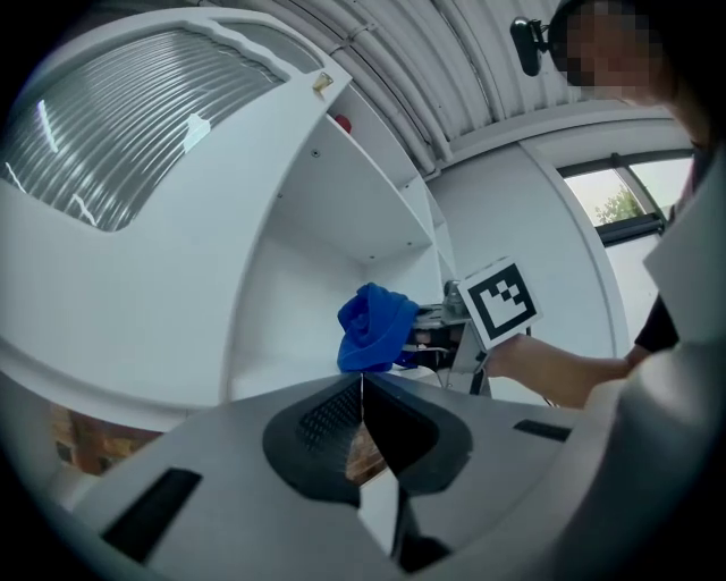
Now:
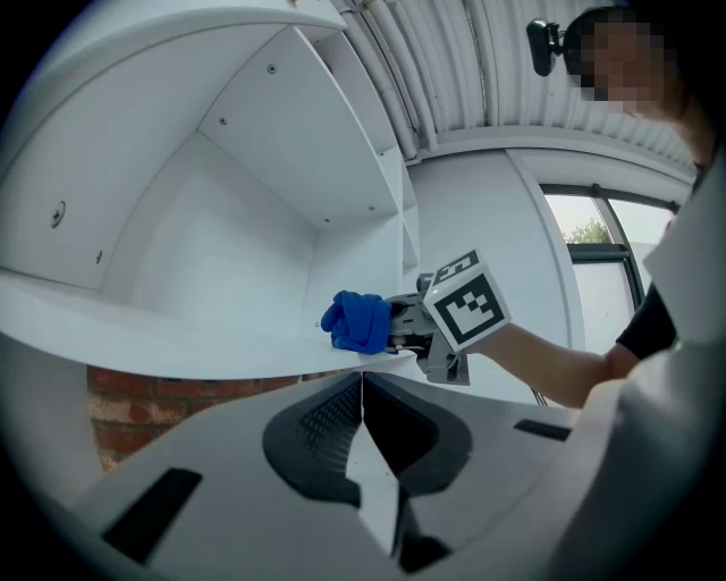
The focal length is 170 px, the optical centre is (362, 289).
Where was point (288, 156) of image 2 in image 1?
[337, 215]
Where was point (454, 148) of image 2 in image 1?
[468, 152]
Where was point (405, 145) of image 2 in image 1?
[422, 162]
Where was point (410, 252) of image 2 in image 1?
[447, 273]
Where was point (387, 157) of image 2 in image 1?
[411, 188]
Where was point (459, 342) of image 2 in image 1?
moved
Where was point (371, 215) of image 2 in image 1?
[409, 248]
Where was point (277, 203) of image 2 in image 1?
[330, 250]
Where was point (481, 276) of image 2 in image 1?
moved
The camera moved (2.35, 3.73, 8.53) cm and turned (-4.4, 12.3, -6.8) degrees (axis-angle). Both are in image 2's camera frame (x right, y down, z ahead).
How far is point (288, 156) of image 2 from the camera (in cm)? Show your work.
In image 1: (337, 215)
Lens distortion: too large to triangulate
Depth by eye ~ 25.0 cm
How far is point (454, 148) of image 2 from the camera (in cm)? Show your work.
In image 1: (468, 152)
Lens distortion: too large to triangulate
Depth by eye ~ 102.6 cm
